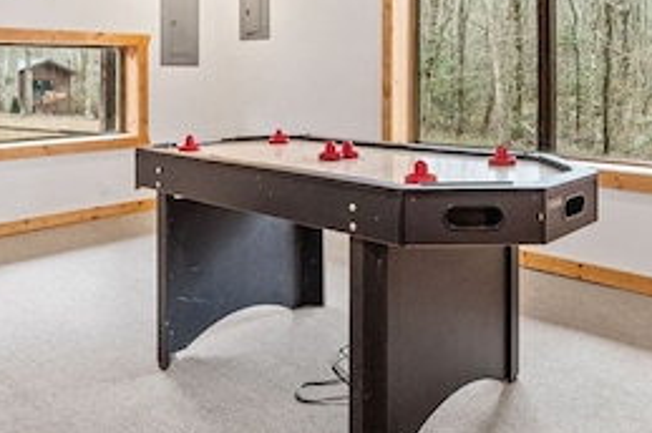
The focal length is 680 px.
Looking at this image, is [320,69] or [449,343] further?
[320,69]

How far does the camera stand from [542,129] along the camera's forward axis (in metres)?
4.37

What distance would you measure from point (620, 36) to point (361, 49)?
1.79m

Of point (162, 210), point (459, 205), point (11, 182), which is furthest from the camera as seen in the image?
point (11, 182)

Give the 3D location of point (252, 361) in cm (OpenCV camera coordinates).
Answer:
(-30, 58, 301)

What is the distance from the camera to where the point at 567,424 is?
2.49 m

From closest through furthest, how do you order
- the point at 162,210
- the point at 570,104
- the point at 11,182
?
the point at 162,210 → the point at 570,104 → the point at 11,182

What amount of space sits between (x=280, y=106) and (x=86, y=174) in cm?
166

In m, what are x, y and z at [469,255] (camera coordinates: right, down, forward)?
(0.51, 0.12, 2.47)

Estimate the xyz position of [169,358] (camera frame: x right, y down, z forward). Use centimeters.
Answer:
(-64, 56, 297)

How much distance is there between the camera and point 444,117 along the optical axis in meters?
4.97

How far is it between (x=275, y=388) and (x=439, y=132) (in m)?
2.78

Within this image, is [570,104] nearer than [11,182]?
Yes

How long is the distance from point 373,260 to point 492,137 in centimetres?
296

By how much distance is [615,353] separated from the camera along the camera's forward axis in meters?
3.08

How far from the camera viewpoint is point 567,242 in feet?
13.4

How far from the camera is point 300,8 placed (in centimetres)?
534

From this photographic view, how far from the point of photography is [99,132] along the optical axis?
19.4 feet

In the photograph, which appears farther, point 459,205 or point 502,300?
point 502,300

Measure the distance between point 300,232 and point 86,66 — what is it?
3.28 m

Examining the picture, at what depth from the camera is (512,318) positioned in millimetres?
2752

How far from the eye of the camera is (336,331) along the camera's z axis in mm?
3324

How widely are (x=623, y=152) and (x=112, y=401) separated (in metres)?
3.20
